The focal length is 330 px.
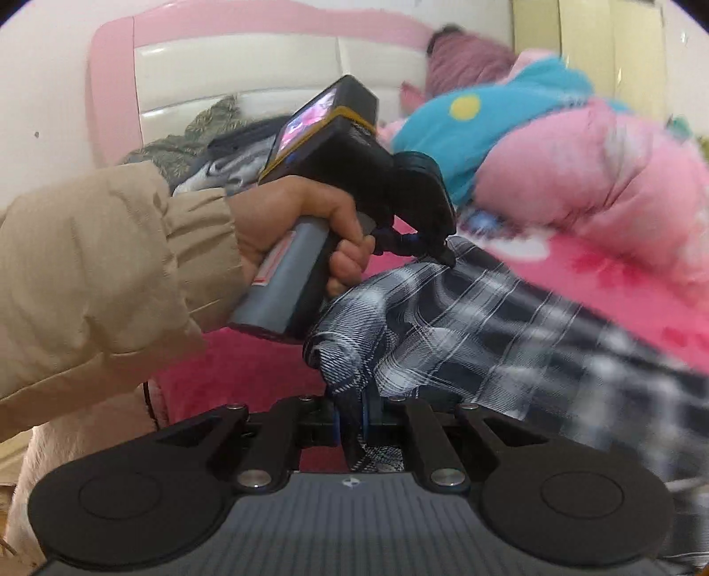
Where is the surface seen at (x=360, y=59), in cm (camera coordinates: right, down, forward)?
(3.1, -83.5, 90.7)

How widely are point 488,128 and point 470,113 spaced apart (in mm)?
52

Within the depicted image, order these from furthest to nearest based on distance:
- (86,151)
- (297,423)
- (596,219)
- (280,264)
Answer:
1. (86,151)
2. (596,219)
3. (280,264)
4. (297,423)

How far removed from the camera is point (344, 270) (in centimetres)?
18.3

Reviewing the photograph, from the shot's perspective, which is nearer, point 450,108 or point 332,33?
point 450,108

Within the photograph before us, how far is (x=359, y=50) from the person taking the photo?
89.2 centimetres

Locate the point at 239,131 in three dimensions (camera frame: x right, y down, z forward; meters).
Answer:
(-0.167, -0.255, 0.424)

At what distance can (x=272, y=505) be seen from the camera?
0.05m

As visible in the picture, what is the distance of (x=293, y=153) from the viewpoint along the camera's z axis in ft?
0.61

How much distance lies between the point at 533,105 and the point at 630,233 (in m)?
0.26

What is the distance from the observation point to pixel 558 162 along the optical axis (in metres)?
0.37

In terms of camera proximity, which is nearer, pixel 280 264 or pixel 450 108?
pixel 280 264

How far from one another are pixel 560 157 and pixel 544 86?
0.41 meters

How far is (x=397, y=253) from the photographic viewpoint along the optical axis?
10.25 inches

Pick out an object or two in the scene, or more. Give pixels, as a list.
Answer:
- black-and-white plaid garment (465, 319)

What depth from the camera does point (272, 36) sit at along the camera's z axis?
28.02 inches

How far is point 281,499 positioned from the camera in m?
0.05

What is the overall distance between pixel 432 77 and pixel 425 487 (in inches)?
53.54
